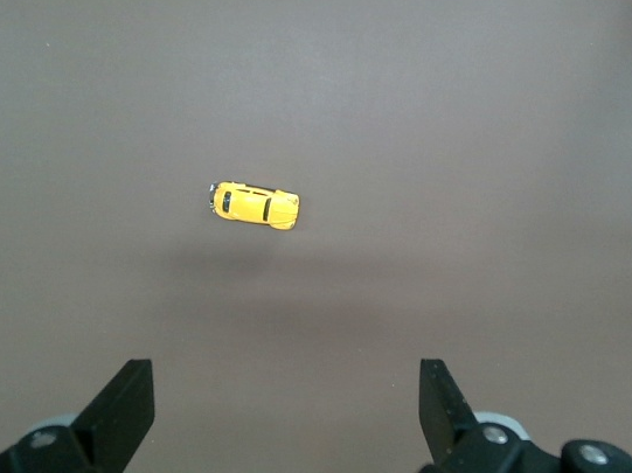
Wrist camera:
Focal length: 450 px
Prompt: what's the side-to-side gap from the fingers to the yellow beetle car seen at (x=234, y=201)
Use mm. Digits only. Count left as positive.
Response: 90

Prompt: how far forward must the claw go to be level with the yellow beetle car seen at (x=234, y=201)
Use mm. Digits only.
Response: 387

